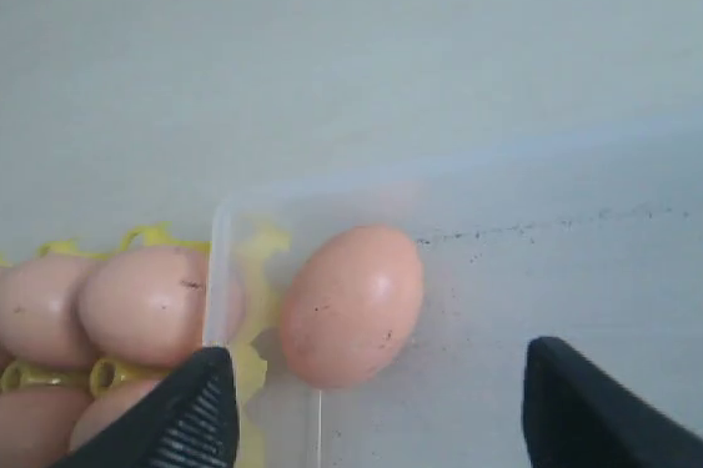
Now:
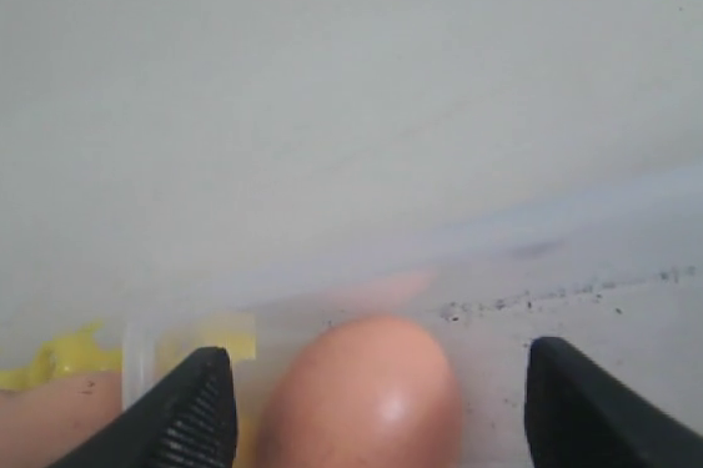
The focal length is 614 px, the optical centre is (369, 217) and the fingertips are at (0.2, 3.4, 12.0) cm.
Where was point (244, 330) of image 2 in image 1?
[283, 229]
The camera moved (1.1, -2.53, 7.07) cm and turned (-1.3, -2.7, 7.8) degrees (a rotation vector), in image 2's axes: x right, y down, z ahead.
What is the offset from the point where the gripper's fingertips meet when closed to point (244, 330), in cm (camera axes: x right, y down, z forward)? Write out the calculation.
Match in image 1: (283, 229)
Lens distortion: small
Corrected for the turn = (283, 229) rotated by (1.3, 2.7, -7.8) degrees = (314, 225)
Shift in y = 225 - 330 = -105 px
Pixels from centre = 225 - 217 = 8 px
Depth = (focal length * move down - pixels from centre * move ahead) / shift = (614 * (-2.53) - 8 * 7.07) / (-105) = (-1553.42 - 56.56) / (-105) = -1609.98 / (-105) = 15.3 cm
Right of the camera = (x - centre x) * depth / focal length = (244 - 369) * 15.3 / 614 = -3.1 cm
Down from the camera = (y - centre y) * depth / focal length = (330 - 217) * 15.3 / 614 = 2.8 cm
Offset = (right, down, depth) - fingertips = (-3.1, 2.8, 15.3) - (0.2, 3.4, 12.0) = (-3.3, -0.6, 3.3) cm
Is that point where the fingertips would close? no
